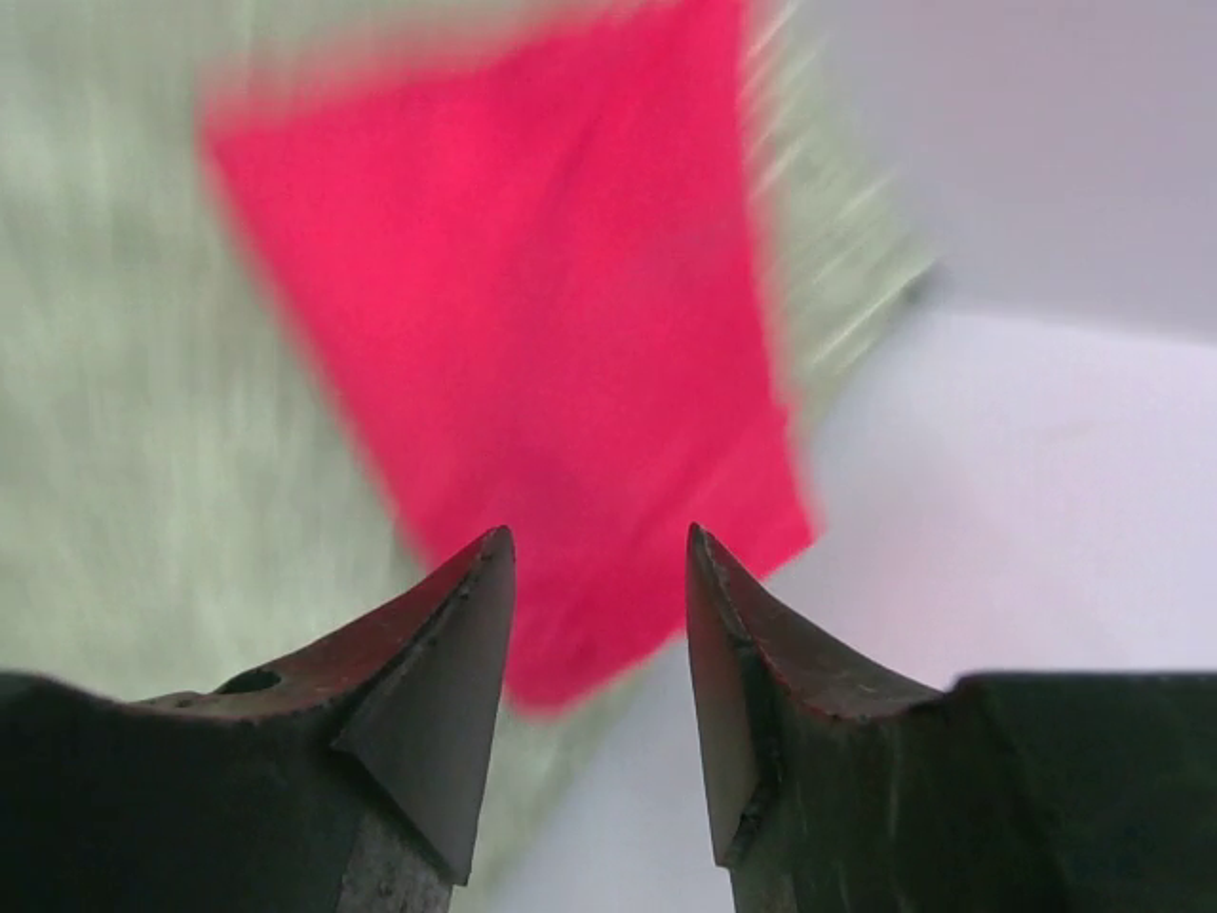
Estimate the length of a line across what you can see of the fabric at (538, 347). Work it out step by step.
True size ≈ 23.5 cm
Opposite edges: (473, 64), (614, 676)
Size in the image = sqrt((614 - 473)^2 + (676 - 64)^2) = 628 px
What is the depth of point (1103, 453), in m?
0.34
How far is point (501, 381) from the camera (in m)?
0.25
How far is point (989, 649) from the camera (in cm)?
32.1
